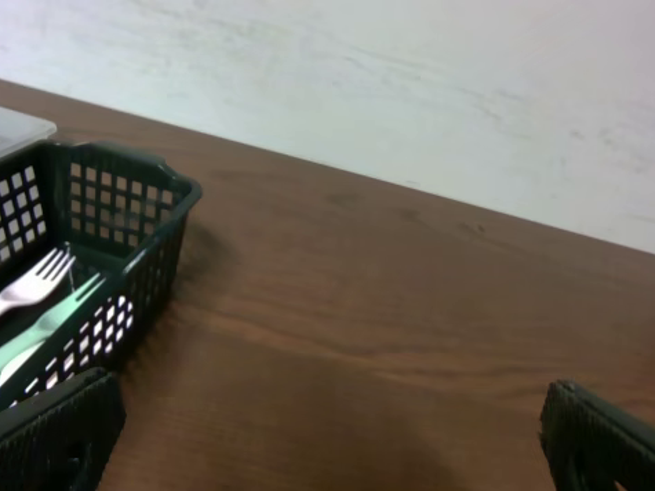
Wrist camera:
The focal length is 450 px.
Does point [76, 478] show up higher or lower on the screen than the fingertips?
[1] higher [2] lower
2
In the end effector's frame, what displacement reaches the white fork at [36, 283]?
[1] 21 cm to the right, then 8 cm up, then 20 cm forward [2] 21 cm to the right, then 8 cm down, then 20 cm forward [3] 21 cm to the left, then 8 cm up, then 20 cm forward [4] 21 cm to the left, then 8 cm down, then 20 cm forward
4
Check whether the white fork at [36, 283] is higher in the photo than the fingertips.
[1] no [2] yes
2
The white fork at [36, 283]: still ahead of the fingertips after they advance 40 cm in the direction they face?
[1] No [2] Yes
1
